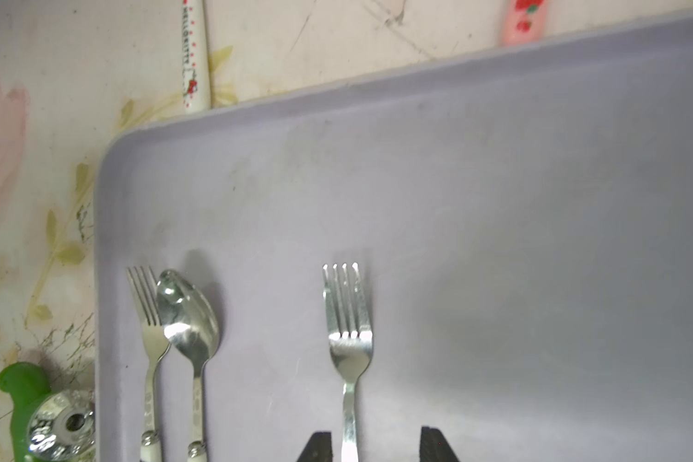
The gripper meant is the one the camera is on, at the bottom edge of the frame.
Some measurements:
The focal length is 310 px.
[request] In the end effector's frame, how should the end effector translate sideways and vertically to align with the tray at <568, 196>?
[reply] right by 83 mm and up by 55 mm
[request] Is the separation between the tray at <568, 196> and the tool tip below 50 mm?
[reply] no
